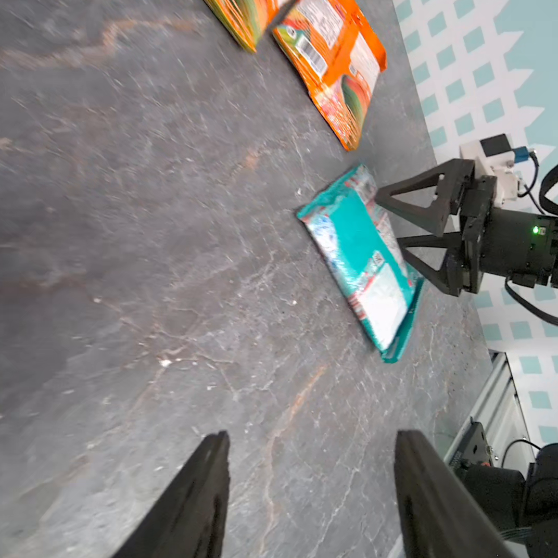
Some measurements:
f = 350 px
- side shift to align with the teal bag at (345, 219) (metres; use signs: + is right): +0.038
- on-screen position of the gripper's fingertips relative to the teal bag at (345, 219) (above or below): below
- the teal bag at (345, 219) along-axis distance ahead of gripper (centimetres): 25.1
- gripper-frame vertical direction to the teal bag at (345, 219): down
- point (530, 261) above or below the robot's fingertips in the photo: above
